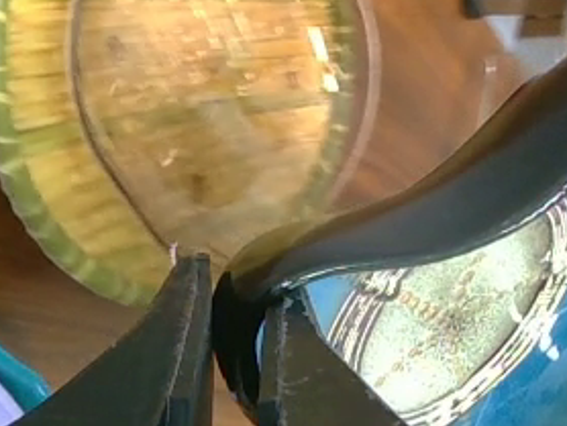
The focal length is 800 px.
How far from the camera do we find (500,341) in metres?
0.196

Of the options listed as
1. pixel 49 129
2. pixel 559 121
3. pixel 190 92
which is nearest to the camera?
pixel 559 121

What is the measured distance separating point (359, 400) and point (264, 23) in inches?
9.86

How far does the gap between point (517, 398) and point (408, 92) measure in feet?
0.850

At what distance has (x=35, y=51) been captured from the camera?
0.233 m

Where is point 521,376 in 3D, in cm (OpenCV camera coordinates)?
(6.0, 4.1, 20.3)

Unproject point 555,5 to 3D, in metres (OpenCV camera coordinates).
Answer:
(0.156, -0.119, 0.444)

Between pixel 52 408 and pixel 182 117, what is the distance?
216 millimetres

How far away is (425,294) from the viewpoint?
180 millimetres

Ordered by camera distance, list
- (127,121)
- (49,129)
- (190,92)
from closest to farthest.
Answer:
(49,129)
(127,121)
(190,92)

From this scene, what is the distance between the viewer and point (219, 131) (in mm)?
306

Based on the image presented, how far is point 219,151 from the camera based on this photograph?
0.307 m

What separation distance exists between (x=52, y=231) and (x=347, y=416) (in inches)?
7.00

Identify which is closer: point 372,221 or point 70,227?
point 372,221

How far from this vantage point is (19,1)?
224mm

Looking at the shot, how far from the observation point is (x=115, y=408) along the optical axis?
8.2 cm

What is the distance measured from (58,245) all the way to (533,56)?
0.322 m

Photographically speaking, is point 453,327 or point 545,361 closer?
point 453,327

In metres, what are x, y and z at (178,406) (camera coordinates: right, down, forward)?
(-0.011, 0.020, 0.085)

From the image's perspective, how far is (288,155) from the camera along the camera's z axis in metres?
0.331

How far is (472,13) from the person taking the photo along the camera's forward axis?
0.478 meters

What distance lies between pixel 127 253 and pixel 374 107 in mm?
183

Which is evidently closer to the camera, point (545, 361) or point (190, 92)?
point (545, 361)
